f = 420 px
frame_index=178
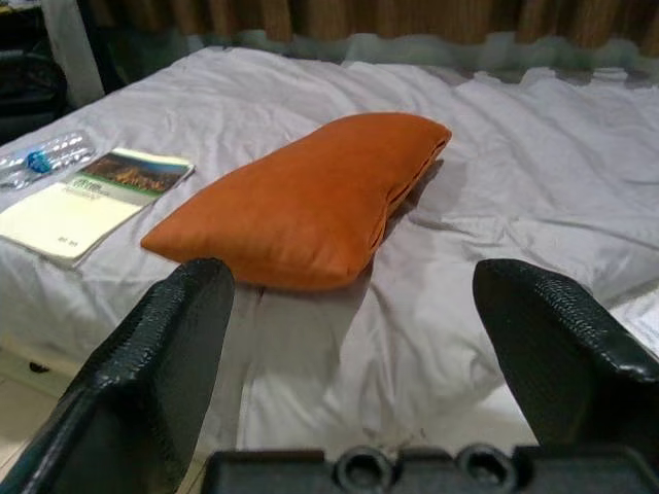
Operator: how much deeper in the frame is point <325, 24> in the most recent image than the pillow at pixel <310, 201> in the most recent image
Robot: approx. 73.4 cm
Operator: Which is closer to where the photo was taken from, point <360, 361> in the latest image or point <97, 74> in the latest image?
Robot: point <360, 361> in the latest image
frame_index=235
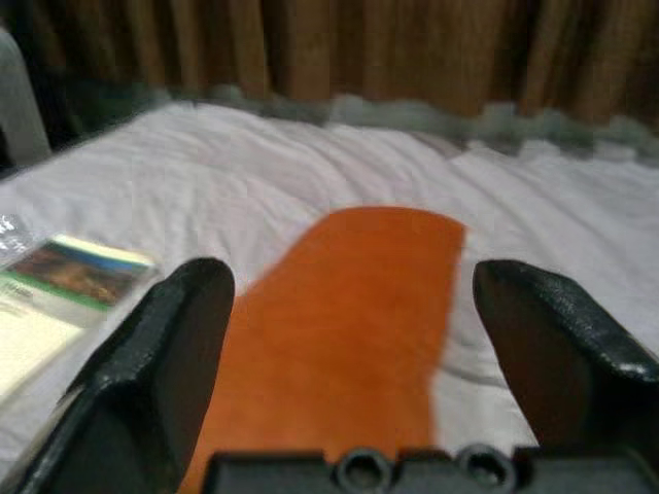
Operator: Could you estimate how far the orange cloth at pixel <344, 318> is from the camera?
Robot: approx. 33.8 cm
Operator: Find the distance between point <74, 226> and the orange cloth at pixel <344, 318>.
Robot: approx. 57.1 cm
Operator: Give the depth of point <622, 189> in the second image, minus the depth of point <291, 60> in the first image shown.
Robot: -41.9 cm
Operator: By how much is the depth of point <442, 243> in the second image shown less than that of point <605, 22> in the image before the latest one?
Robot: 38.0 cm
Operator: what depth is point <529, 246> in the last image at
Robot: approx. 65.6 cm
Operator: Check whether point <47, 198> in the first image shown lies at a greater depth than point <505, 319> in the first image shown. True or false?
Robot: true
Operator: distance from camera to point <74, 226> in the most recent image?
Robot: approx. 69.4 cm
